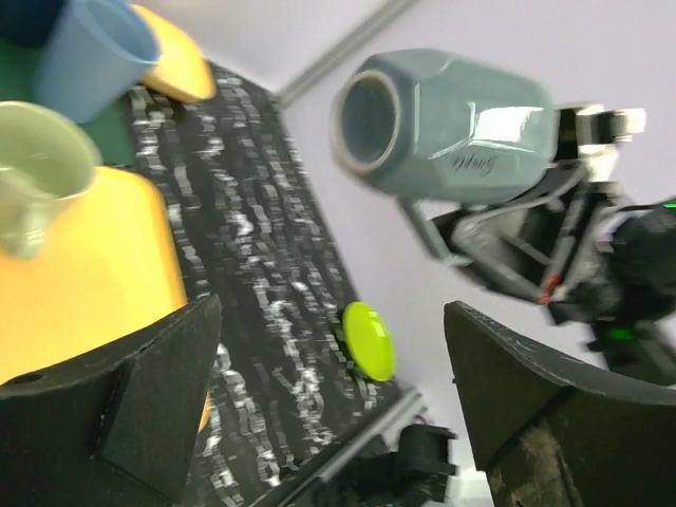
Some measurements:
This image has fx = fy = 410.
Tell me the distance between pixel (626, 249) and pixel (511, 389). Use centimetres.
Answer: 28.5 cm
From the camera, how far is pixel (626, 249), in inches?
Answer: 12.2 in
